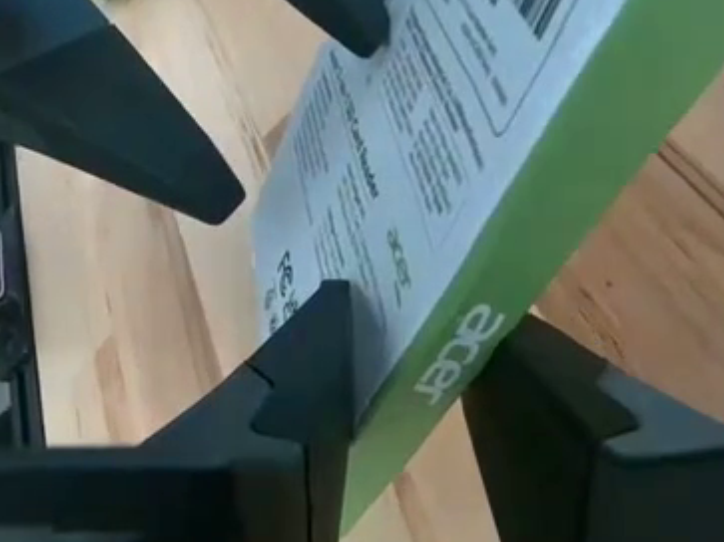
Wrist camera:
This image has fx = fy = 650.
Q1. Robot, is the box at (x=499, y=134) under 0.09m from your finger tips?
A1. Yes.

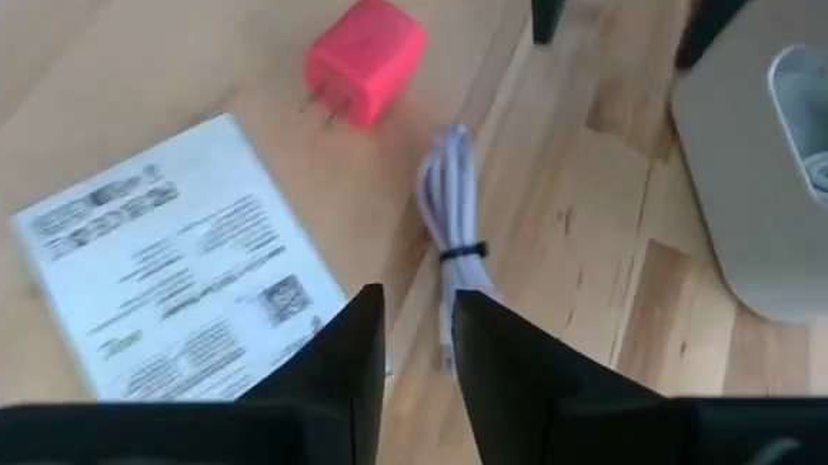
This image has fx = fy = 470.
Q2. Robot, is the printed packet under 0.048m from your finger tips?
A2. No.

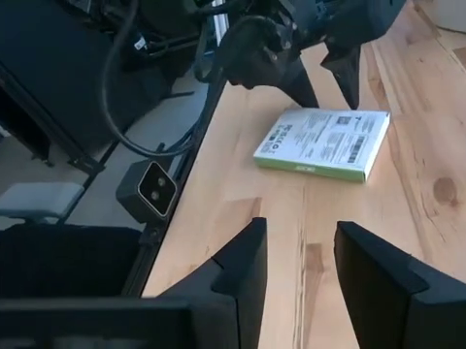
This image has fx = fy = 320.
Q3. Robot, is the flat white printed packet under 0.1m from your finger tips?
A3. No.

